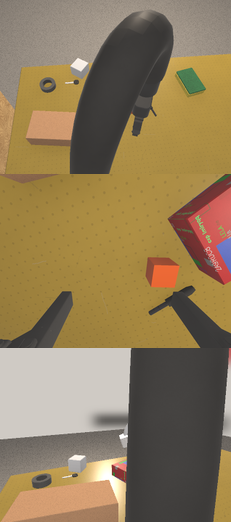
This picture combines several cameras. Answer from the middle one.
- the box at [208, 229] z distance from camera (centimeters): 9.9
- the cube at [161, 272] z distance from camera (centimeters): 12.6
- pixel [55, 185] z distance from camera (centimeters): 12.2
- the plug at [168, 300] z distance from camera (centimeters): 16.2
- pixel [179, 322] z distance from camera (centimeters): 18.5
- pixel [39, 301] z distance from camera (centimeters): 17.3
